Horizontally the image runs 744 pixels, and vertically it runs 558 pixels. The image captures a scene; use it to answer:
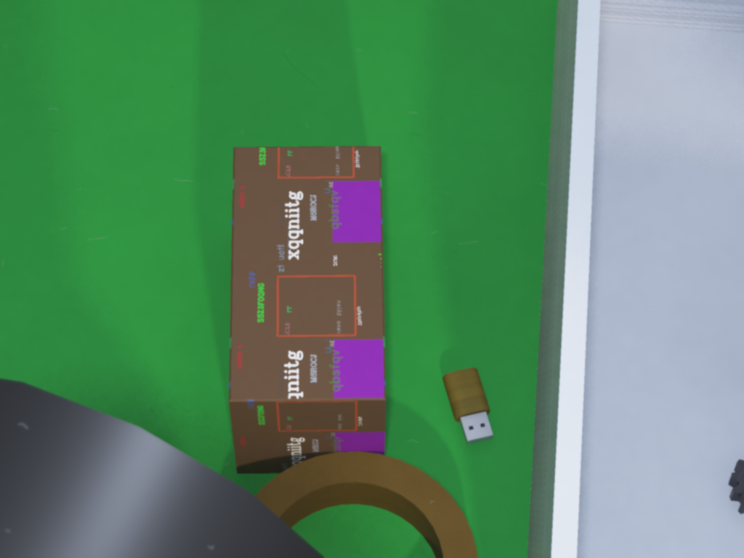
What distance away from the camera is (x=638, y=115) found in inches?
41.38

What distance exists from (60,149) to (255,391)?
0.205m

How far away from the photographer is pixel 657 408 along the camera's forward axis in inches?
38.46

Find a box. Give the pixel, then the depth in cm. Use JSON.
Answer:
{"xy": [306, 305], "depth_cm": 91.9}

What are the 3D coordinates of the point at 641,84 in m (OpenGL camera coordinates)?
(0.130, 0.094, -1.060)

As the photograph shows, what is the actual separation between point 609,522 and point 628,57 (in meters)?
0.243

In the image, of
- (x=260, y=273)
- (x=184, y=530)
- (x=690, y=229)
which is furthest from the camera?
(x=690, y=229)

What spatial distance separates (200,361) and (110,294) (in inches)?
2.15

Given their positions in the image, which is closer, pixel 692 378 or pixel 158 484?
pixel 158 484

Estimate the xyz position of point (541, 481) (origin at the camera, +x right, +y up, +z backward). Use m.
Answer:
(0.067, -0.080, -0.873)

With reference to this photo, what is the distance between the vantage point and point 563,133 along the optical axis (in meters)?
0.917

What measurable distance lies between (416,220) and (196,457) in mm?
155

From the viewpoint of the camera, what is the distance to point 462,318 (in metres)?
1.001

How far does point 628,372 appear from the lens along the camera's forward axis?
985 millimetres

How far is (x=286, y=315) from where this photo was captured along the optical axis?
3.008ft

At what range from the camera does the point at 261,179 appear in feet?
3.112

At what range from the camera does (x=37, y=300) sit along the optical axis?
100.4cm

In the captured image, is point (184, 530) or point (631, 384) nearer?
point (184, 530)
